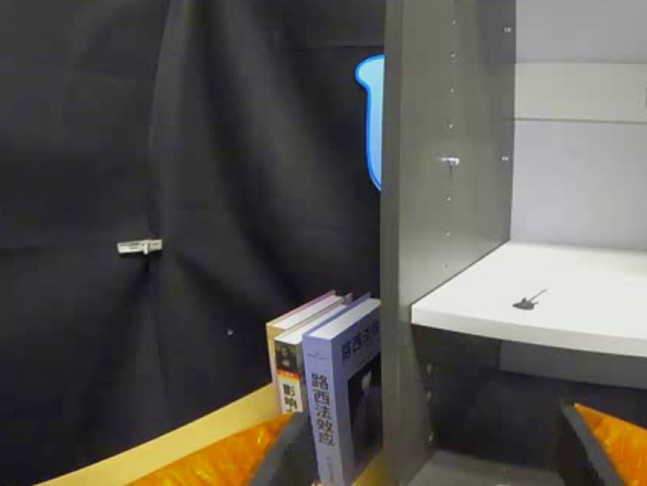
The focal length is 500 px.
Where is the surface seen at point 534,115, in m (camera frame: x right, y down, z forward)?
(0.224, -0.155, 0.472)

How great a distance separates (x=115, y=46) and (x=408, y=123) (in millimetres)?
827

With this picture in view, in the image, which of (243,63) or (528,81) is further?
(243,63)

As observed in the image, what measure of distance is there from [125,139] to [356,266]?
1.814 feet

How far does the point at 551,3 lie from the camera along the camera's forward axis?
1.427ft

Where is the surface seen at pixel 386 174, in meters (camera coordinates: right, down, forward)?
(0.039, -0.048, 0.299)

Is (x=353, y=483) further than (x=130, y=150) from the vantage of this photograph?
No

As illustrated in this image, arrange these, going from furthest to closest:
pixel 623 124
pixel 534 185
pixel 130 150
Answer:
pixel 130 150, pixel 534 185, pixel 623 124

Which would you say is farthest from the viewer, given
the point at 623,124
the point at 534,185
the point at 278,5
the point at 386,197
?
the point at 278,5

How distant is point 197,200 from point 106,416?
0.573 m

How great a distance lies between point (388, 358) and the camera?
0.331 m

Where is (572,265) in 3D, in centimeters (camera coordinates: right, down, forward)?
(22.5, 2.7, 40.4)

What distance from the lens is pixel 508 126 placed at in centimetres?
46.8

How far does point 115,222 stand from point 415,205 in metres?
0.796

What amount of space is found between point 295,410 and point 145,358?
62.9 centimetres

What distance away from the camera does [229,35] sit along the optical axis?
0.853 metres

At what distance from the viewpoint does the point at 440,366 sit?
1.277 feet

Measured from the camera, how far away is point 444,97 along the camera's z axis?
0.333 metres

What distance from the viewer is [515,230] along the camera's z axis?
0.510 metres

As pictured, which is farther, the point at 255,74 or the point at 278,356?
the point at 255,74

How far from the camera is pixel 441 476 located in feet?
1.267

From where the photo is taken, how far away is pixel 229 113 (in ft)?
2.900

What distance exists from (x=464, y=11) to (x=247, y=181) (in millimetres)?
602
